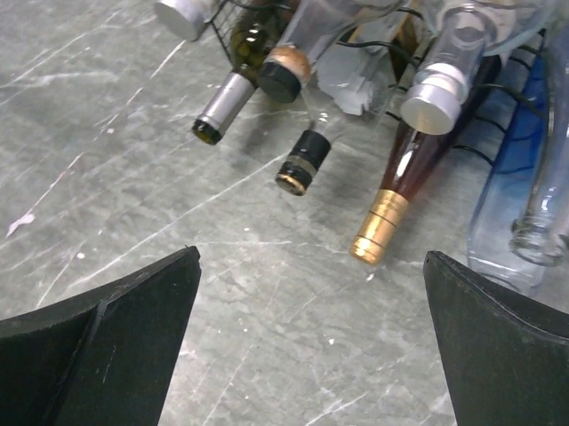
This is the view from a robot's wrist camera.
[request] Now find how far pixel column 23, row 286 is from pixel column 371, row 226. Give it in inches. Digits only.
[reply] 13.9
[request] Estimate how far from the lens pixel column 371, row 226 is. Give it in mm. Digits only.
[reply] 324
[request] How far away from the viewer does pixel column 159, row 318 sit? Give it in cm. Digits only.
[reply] 11.9
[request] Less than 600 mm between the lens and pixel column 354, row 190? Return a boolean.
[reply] True
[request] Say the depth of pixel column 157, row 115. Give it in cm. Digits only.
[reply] 45.0
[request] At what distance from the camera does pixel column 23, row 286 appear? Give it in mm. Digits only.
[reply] 413
